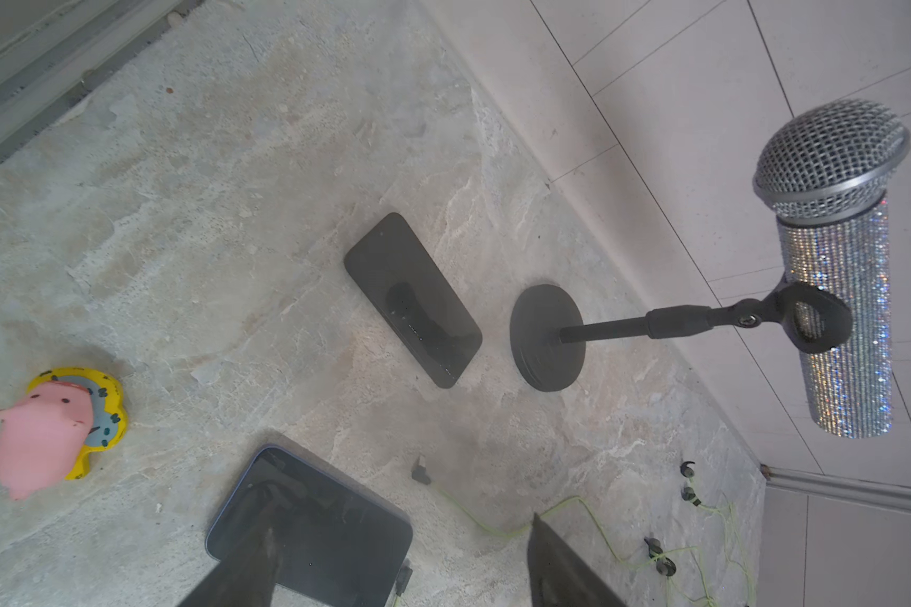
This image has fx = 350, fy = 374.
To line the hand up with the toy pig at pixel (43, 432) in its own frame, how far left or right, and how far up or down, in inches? left 6.6 inches, then down 1.0 inches
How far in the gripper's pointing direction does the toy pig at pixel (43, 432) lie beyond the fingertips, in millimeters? 62 millimeters
